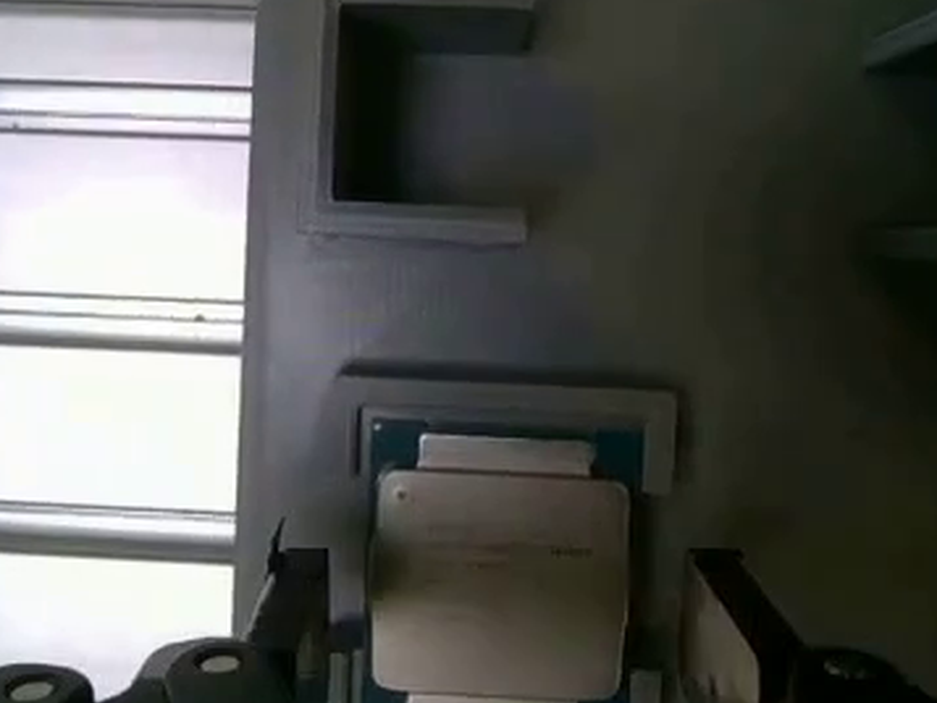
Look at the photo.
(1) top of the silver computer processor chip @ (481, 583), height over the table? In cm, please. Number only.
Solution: 2.2
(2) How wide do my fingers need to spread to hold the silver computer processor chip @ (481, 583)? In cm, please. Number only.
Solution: 4.2
